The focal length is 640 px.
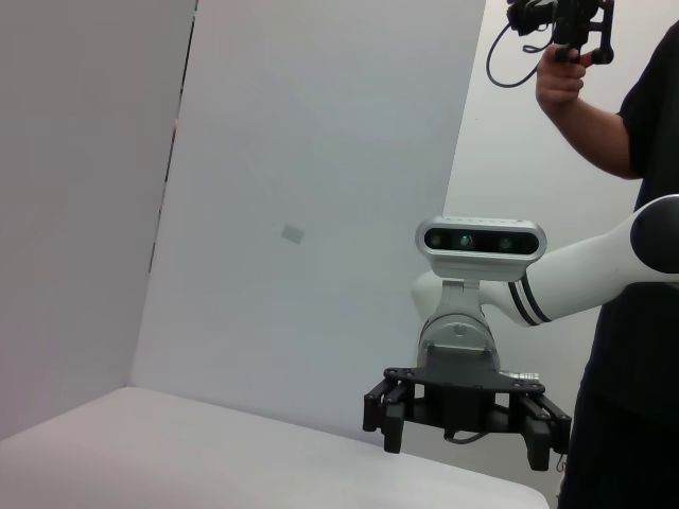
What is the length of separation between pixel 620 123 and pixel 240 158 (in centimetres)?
57.4

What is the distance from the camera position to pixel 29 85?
0.628 meters

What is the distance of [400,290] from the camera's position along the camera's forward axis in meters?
0.915

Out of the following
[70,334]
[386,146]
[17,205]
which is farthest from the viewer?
[386,146]

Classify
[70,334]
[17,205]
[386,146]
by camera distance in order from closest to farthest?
[17,205], [70,334], [386,146]

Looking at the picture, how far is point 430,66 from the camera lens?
898mm

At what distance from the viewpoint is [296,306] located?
938mm

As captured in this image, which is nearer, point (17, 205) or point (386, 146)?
point (17, 205)

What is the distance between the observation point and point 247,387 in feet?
3.120

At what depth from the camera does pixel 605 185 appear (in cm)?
168.9

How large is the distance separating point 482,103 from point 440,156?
0.910 metres

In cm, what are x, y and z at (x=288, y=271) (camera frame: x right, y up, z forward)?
(-6.5, -2.2, 93.9)

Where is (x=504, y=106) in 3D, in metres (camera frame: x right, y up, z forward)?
(0.455, 0.399, 1.719)

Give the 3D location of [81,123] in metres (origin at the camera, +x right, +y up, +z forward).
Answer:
(-0.280, 0.149, 0.727)

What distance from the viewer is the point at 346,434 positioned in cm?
91.8

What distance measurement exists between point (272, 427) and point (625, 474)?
1.593ft

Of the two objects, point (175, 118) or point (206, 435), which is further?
point (175, 118)

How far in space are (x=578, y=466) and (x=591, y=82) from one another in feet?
3.670

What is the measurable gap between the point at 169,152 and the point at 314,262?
0.273 m

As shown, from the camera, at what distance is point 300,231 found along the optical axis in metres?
0.935

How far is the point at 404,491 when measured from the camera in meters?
0.751

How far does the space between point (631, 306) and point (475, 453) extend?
92.7cm
